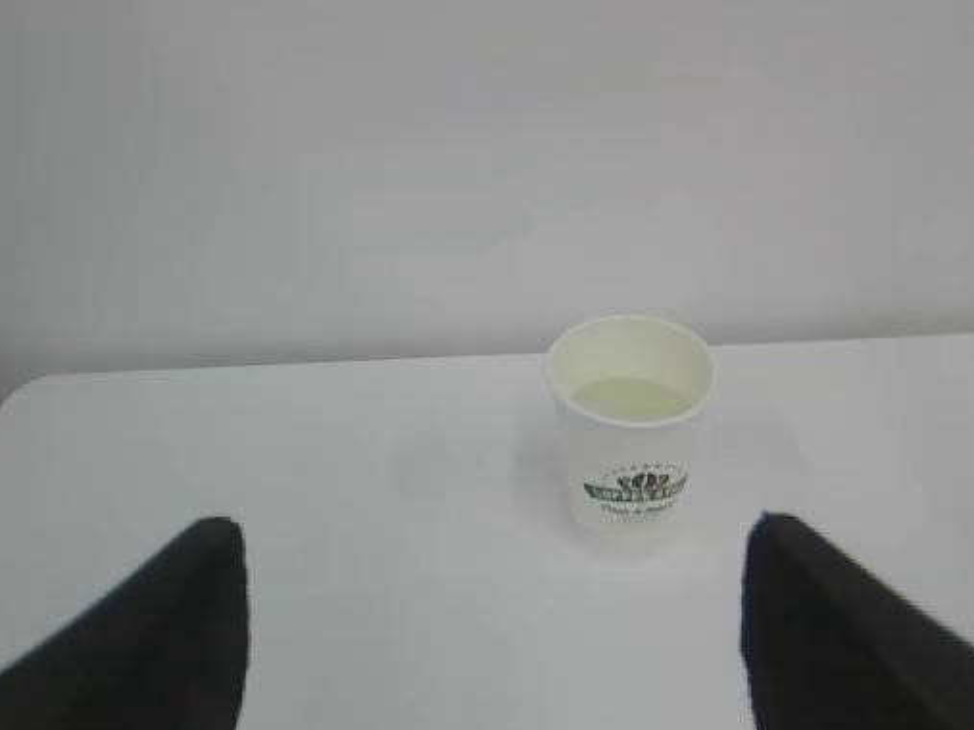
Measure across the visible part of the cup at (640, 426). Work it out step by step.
True size ~ 10.3 cm
Opposite edges: (621, 315), (657, 520)
Size in the image = sqrt((657 - 621)**2 + (520 - 315)**2) = 208 px
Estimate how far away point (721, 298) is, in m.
0.637
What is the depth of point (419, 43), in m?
0.520
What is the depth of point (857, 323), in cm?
64.9
